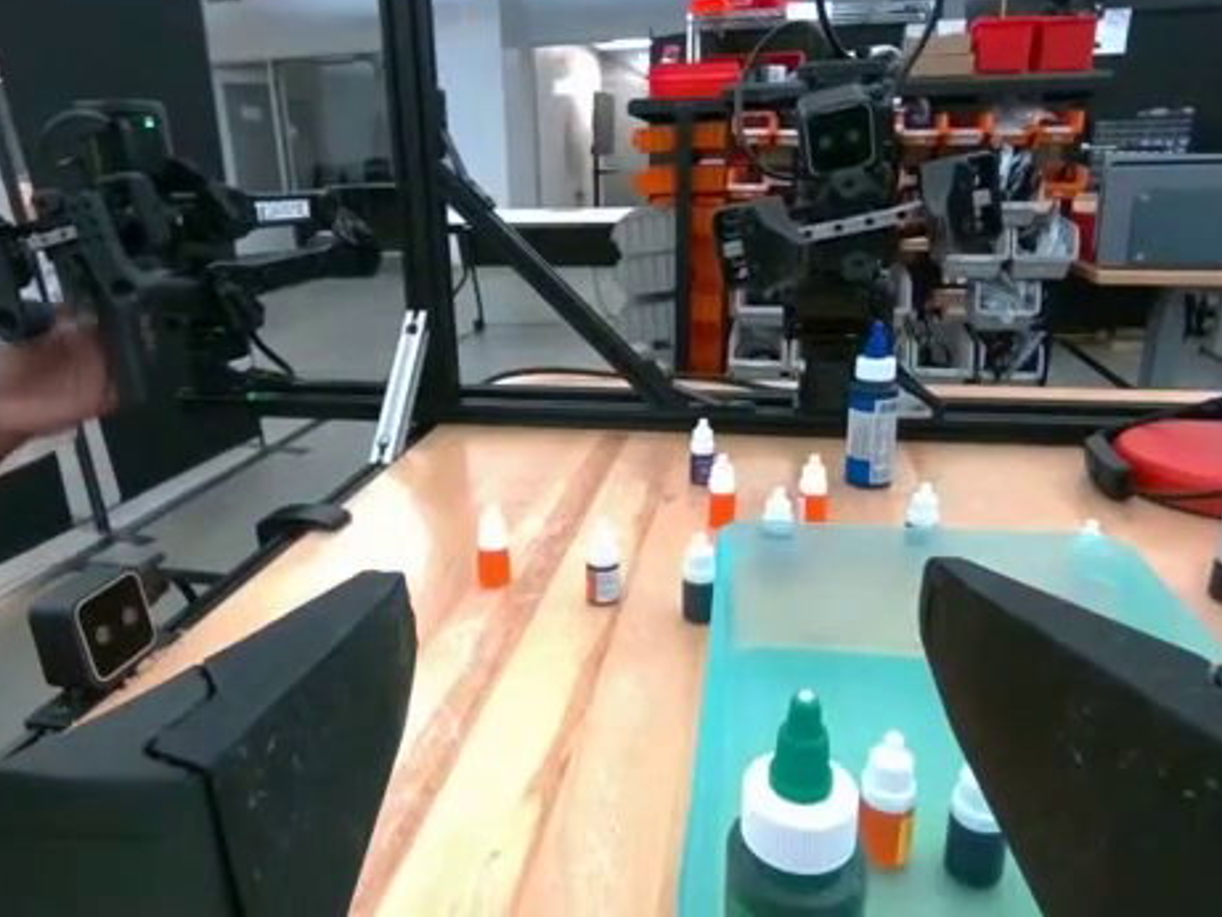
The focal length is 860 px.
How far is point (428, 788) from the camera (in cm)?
34.6
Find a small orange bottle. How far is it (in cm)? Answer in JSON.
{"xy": [724, 483], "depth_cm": 56.7}
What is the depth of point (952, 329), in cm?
216.8
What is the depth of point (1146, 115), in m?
3.375
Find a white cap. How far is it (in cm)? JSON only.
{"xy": [889, 775], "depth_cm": 29.0}
